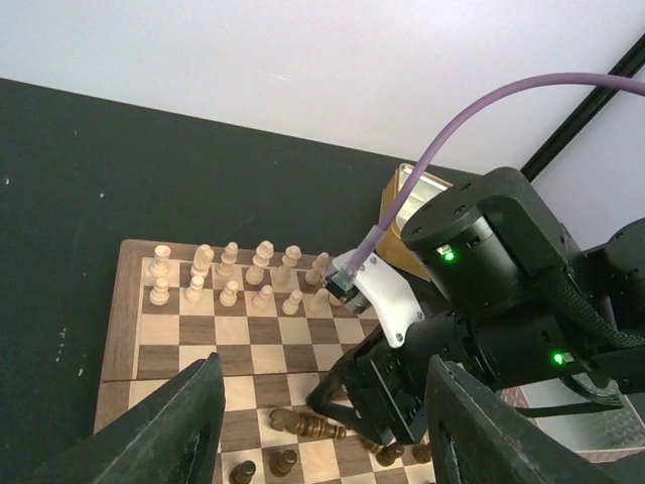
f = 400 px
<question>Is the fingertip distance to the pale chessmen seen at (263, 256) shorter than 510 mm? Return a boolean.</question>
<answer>true</answer>
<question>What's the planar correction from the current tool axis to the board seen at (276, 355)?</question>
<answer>left 47 mm, then down 174 mm</answer>
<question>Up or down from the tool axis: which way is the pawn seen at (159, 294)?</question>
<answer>down</answer>
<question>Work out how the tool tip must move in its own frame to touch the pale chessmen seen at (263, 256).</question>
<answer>left 62 mm, then down 101 mm, then forward 261 mm</answer>
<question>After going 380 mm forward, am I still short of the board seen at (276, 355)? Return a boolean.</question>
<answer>false</answer>
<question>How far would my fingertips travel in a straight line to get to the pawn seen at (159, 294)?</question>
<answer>285 mm</answer>
